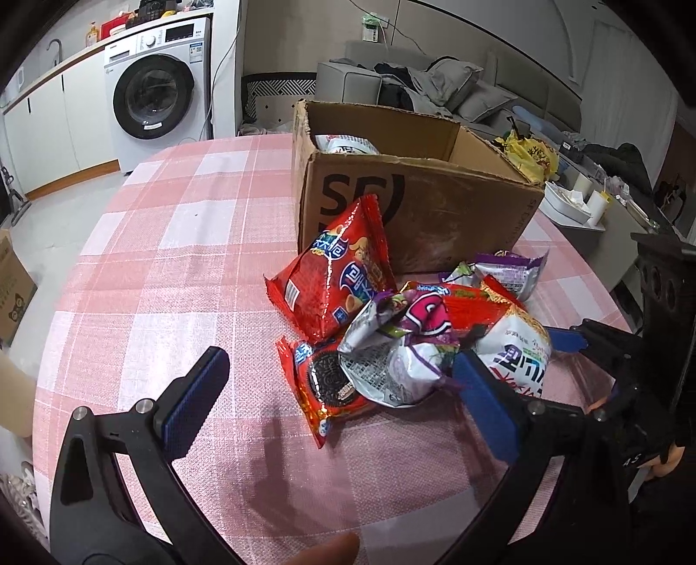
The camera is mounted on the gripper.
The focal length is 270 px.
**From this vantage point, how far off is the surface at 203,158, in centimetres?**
49.4 cm

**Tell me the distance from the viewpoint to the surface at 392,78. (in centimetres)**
175.3 cm

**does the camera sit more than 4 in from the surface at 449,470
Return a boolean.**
True

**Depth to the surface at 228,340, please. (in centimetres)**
23.4 cm

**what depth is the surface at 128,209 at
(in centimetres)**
35.2 cm

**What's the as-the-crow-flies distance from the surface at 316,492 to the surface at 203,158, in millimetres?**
611 mm

